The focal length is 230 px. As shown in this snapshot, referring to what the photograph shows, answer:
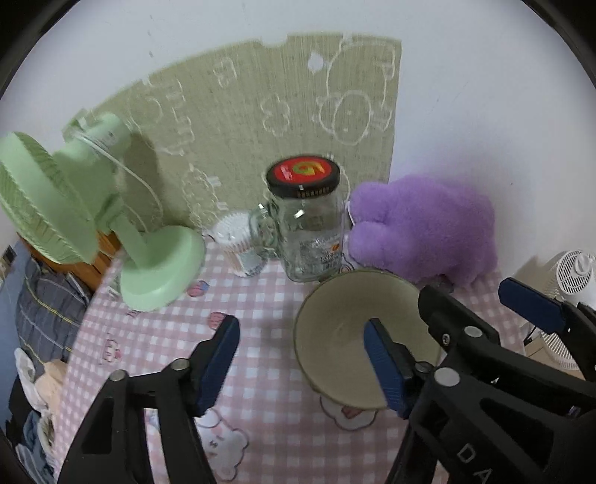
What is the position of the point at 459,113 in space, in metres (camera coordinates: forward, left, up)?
(0.192, -0.201, 0.185)

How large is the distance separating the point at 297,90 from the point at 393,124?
12.2cm

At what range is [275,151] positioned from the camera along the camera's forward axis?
0.904ft

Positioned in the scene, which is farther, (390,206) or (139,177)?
(139,177)

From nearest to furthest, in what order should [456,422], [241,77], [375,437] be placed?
[456,422], [375,437], [241,77]

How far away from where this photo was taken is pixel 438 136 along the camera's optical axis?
0.225 metres

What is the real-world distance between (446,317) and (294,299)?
212 mm

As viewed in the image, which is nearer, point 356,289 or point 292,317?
point 356,289

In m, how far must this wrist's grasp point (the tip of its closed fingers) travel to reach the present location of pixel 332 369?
0.073

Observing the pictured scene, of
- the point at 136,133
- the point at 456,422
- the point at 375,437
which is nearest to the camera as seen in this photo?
the point at 456,422

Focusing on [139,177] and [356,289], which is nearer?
[356,289]

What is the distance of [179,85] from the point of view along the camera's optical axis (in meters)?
0.198

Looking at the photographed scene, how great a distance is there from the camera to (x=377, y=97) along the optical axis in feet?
0.673

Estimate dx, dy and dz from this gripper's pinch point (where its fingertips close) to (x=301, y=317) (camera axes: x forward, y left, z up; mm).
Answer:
(58, -1, -13)

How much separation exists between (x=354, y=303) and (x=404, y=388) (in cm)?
14.8

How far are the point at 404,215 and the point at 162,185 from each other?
0.371 m

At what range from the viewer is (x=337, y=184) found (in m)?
0.204

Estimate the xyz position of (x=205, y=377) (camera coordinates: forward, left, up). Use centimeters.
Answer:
(7.1, 3.5, -4.3)

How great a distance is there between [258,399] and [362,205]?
0.255m

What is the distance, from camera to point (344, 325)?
212 mm

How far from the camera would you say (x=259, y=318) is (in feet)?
0.871

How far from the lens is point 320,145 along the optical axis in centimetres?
26.4

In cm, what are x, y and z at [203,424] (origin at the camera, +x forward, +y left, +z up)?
(18.2, 10.3, -17.5)

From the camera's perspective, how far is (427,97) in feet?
0.622

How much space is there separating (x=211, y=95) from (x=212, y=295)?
26.4 cm

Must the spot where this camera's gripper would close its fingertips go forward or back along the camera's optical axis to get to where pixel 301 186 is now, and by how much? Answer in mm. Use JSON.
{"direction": "forward", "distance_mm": 60}

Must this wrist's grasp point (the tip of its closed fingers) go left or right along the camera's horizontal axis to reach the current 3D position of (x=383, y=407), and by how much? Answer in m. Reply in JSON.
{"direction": "right", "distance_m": 0.060}
